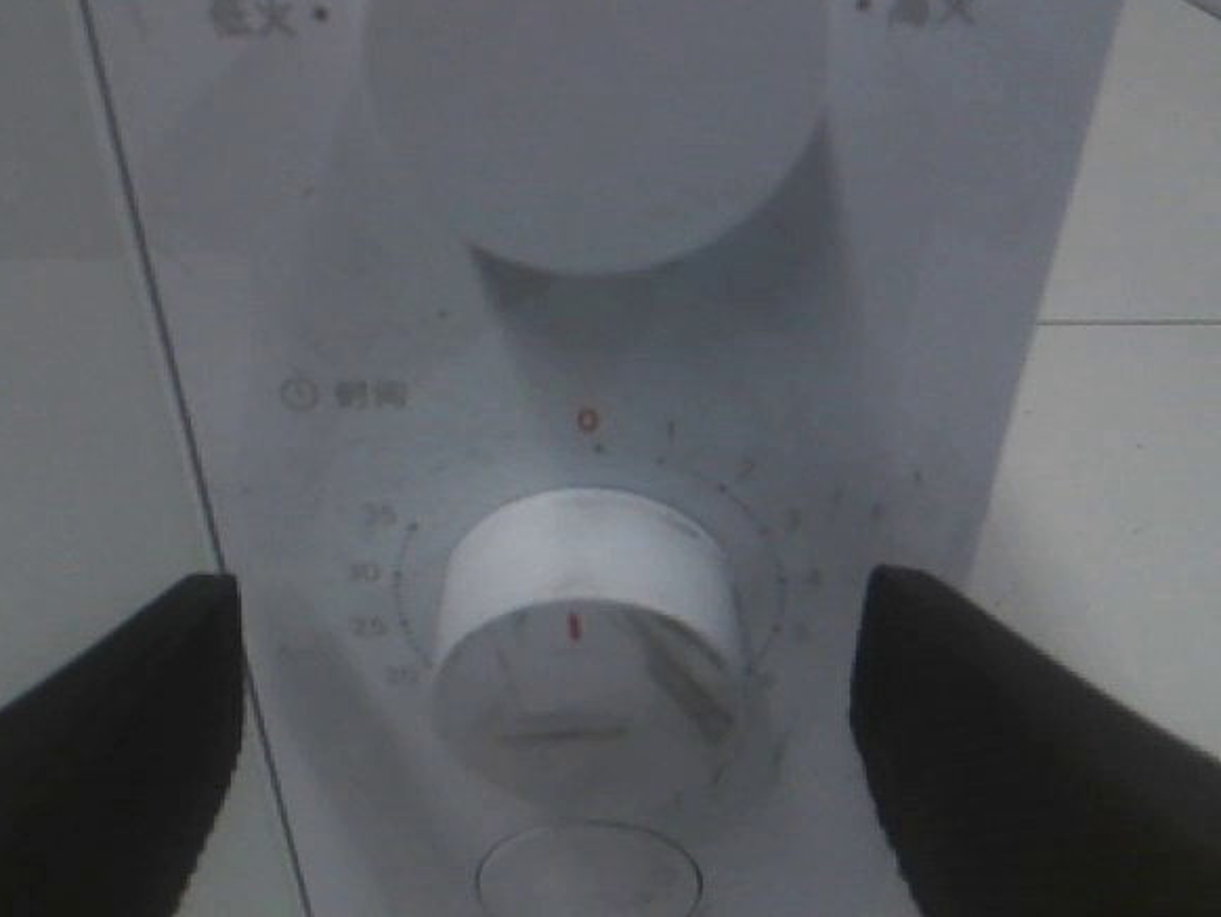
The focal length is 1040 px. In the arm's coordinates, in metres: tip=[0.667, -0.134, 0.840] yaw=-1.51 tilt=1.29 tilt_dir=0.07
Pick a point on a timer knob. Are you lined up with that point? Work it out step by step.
Timer knob: pixel (582, 645)
Spot straight below the gripper: (550, 643)
Error right in the picture ≈ 0.003 m
Error up in the picture ≈ -0.003 m
Picture right, in the arm's axes = (cos(yaw), sin(yaw)) = (cos(-1.51), sin(-1.51)) = (0.061, -0.998)
Picture up, in the arm's axes = (-sin(yaw), cos(yaw)) = (0.998, 0.061)
Move = error right × picture right + error up × picture up = 0.003 × (0.061, -0.998) + (-0.003) × (0.998, 0.061) = (-0.003, -0.003) m
Target = tip + move = (0.667, -0.134) + (-0.003, -0.003) = (0.664, -0.137) m
Length of the move = √((-0.003)² + (-0.003)²) = 0.004 m
Lined up (within 0.02 m)? 0.004 < 0.02, so yes
